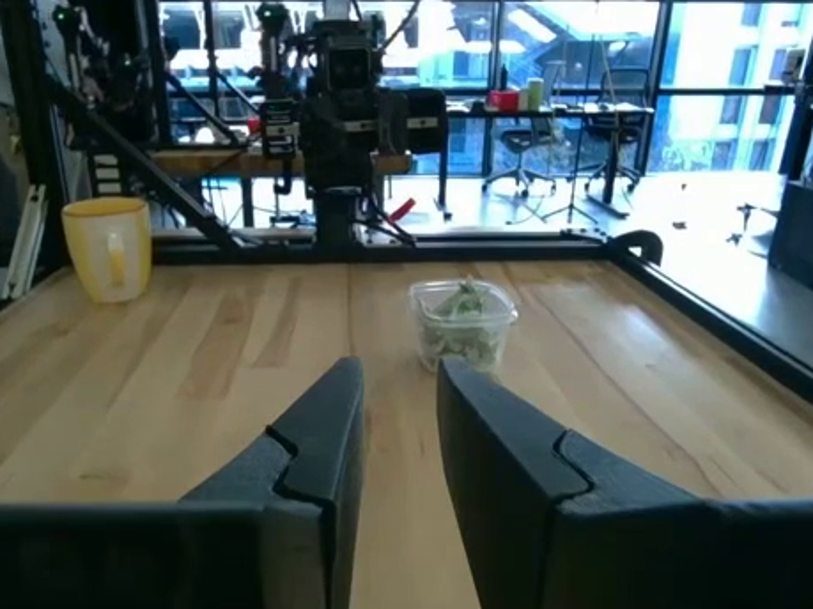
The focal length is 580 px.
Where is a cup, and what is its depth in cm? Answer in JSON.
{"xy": [103, 222], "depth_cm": 58.3}
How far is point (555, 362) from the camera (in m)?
0.51
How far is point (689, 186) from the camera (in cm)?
424.3
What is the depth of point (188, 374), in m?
0.49
